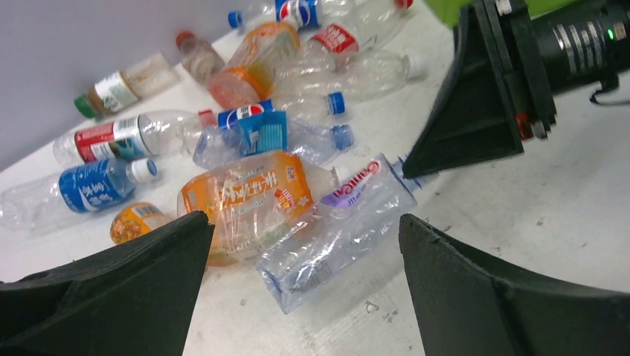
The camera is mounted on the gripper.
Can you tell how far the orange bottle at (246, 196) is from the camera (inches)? 13.8 in.
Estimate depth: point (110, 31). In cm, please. Somewhere near 52.6 cm.
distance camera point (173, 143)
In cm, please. Estimated at 48.1 cm.
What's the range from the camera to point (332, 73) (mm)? 469 mm or so.
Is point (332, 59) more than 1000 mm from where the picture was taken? No.
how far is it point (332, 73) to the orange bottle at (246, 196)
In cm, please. Around 23.2 cm.
